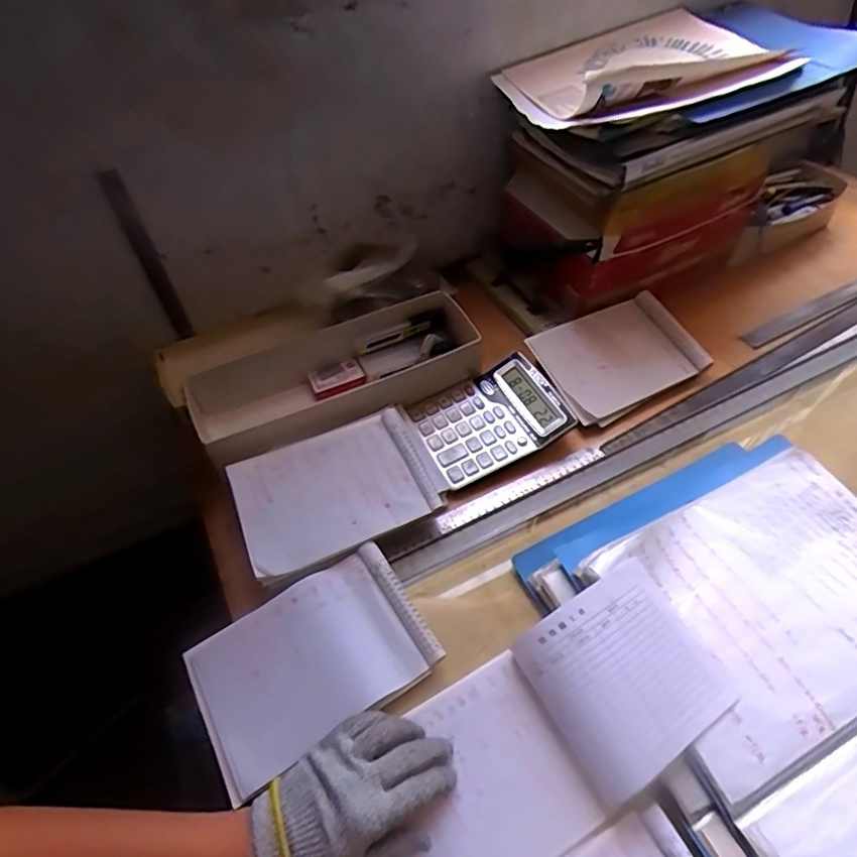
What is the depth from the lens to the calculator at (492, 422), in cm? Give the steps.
Edges: (429, 470), (563, 401)
Physical size parallel to the image plane ≈ 17.8 cm
Size in pixels = sqrt((563 - 429)^2 + (470 - 401)^2) = 151 px
Focal length ≈ 560 px
Distance = focal length * physical size / size in pixels = 560 * 17.8 / 151 = 66.0 cm
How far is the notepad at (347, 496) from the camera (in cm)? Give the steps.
Edges: (241, 529), (426, 462)
Physical size parallel to the image plane ≈ 20.9 cm
Size in pixels = sqrt((426 - 241)^2 + (529 - 462)^2) = 197 px
Distance = focal length * physical size / size in pixels = 560 * 20.9 / 197 = 59.4 cm
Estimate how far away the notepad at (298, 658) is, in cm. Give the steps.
Edges: (207, 735), (412, 604)
Physical size parallel to the image plane ≈ 22.1 cm
Size in pixels = sqrt((412 - 207)^2 + (735 - 604)^2) = 243 px
Distance = focal length * physical size / size in pixels = 560 * 22.1 / 243 = 50.9 cm
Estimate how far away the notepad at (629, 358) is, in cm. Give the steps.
Edges: (557, 390), (679, 322)
Physical size parallel to the image plane ≈ 17.7 cm
Size in pixels = sqrt((679 - 557)^2 + (390 - 322)^2) = 140 px
Distance = focal length * physical size / size in pixels = 560 * 17.7 / 140 = 70.8 cm
